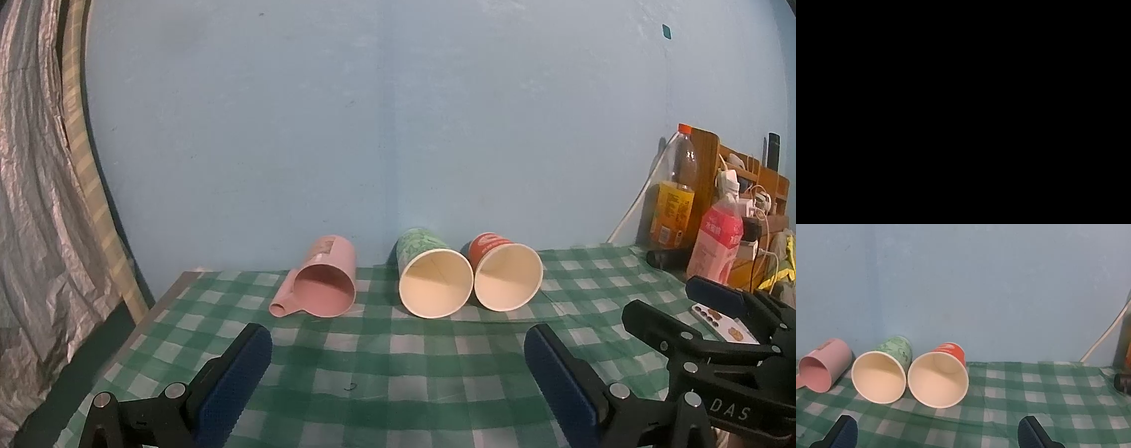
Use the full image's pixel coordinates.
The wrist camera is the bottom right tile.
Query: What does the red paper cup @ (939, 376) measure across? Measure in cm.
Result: about 8.7 centimetres
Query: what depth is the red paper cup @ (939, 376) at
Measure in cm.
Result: about 35.8 centimetres
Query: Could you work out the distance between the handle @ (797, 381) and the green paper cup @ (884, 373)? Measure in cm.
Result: about 16.8 centimetres
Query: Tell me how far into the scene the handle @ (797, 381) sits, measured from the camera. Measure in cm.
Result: about 36.4 centimetres
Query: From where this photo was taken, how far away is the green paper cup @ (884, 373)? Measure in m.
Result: about 0.387 metres
